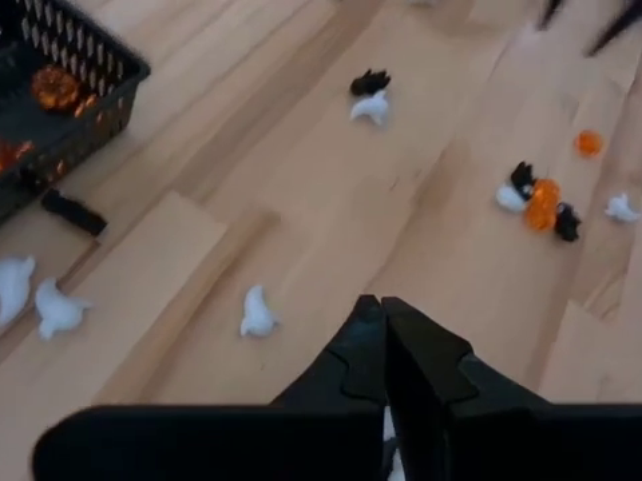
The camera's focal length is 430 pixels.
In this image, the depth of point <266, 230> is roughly 275 millimeters.
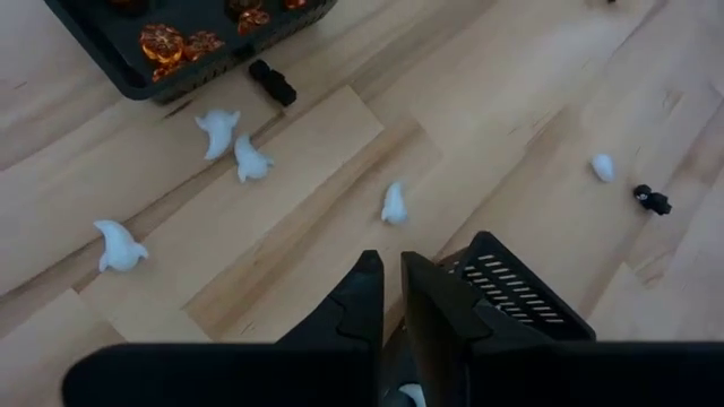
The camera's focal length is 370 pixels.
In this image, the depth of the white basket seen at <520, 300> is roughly 251 millimeters.
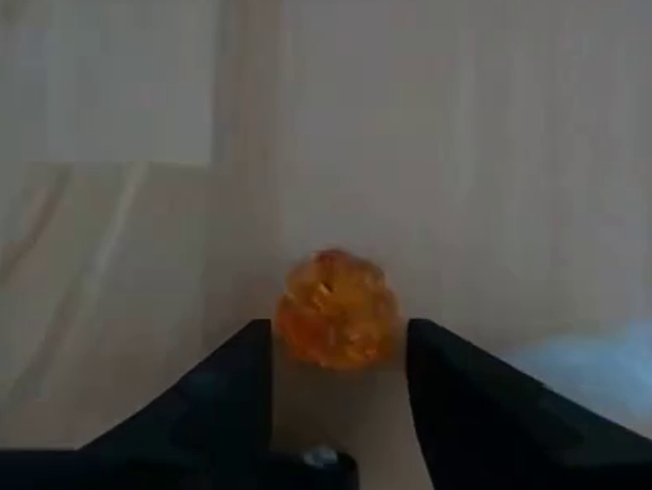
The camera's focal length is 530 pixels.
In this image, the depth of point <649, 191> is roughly 116 millimeters.
